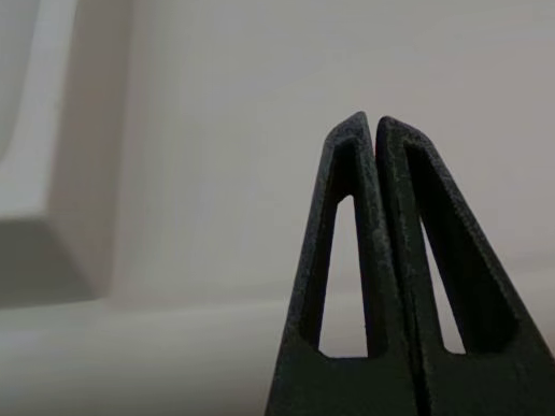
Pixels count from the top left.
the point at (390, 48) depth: 31.0 cm
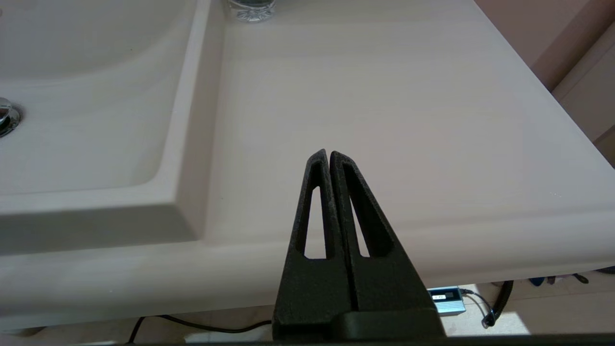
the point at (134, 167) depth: 30.7 cm
